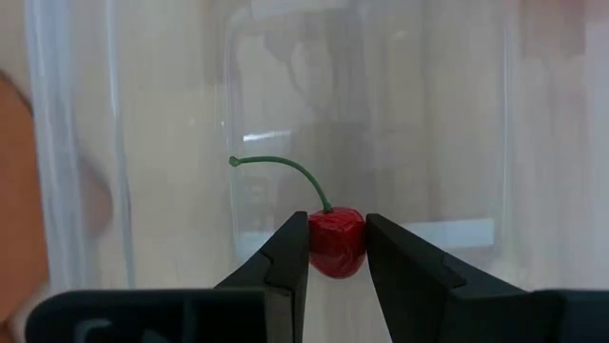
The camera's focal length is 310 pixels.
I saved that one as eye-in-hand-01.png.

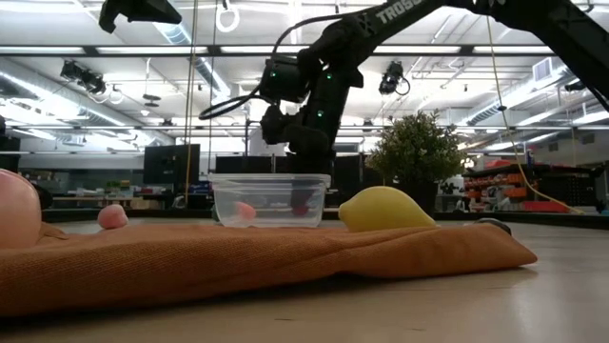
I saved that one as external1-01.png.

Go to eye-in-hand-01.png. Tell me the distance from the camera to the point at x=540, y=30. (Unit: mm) About 129mm.
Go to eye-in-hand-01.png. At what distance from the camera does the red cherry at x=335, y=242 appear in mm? I'd say 99mm.
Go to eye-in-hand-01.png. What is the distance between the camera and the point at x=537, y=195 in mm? Its depth is about 133mm.
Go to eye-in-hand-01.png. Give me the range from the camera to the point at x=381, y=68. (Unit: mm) I'd estimate 134mm.
